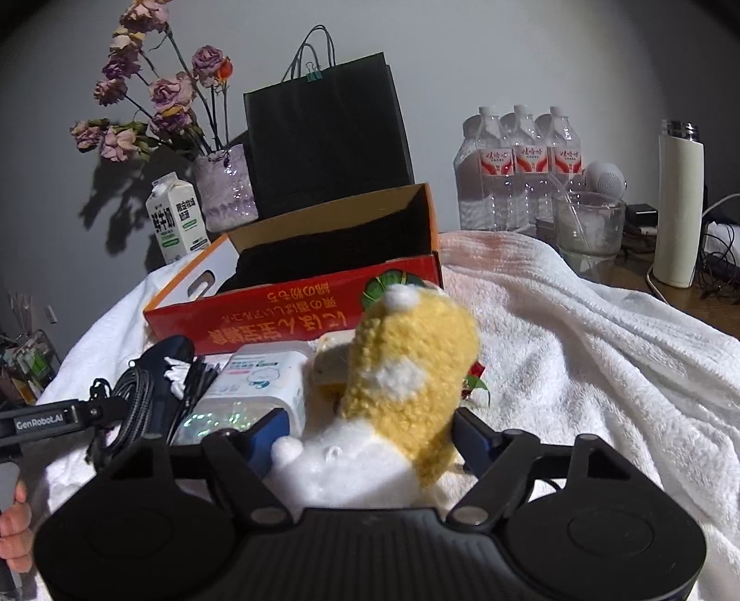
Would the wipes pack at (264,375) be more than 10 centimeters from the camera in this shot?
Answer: yes
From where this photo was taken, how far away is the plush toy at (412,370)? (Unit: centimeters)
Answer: 13.9
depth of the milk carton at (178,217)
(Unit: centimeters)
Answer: 50.9
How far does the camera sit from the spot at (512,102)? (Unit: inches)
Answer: 17.6
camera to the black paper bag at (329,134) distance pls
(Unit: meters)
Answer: 0.456
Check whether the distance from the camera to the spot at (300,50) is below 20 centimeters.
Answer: no
